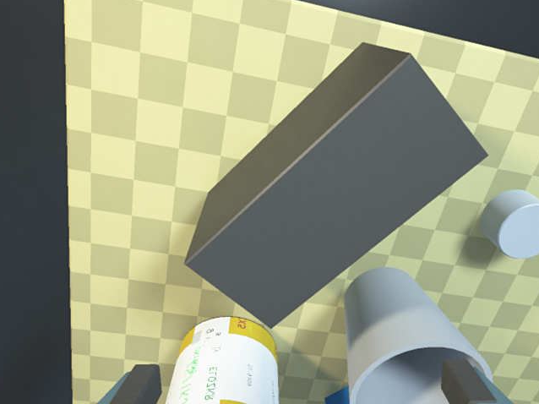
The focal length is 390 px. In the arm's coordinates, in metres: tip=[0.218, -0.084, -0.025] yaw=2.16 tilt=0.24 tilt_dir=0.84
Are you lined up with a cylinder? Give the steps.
Cylinder: at (519, 224)
Where the gripper would land: (290, 266)
Offset right in the picture ≈ 0.132 m
Offset up in the picture ≈ -0.016 m, ignoring height (the point only appears above the landing spot because of the viewpoint)
Picture right, in the arm's axes = (cos(yaw), sin(yaw)) = (cos(2.16), sin(2.16)) = (-0.556, 0.831)
Picture up, in the arm's axes = (-sin(yaw), cos(yaw)) = (-0.831, -0.556)
Move = offset right × picture right + offset up × picture up = 0.132 × (-0.556, 0.831) + (-0.016) × (-0.831, -0.556) = (-0.060, 0.119) m
New position = tip + move = (0.218, -0.084) + (-0.060, 0.119) = (0.158, 0.035) m
Length of the move = √((-0.060)² + 0.119²) = 0.133 m
Lined up (within 0.02 m)? 0.133 ≥ 0.02, so no
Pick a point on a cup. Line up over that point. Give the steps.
Cup: at (394, 329)
Where the gripper would land: (290, 266)
Offset right in the picture ≈ 0.051 m
Offset up in the picture ≈ -0.048 m
Picture right, in the arm's axes = (cos(yaw), sin(yaw)) = (cos(2.16), sin(2.16)) = (-0.556, 0.831)
Picture up, in the arm's axes = (-sin(yaw), cos(yaw)) = (-0.831, -0.556)
Move = offset right × picture right + offset up × picture up = 0.051 × (-0.556, 0.831) + (-0.048) × (-0.831, -0.556) = (0.012, 0.069) m
New position = tip + move = (0.218, -0.084) + (0.012, 0.069) = (0.230, -0.015) m
Length of the move = √(0.012² + 0.069²) = 0.070 m
Lined up to begin with (within 0.02 m)? 0.070 ≥ 0.02, so no
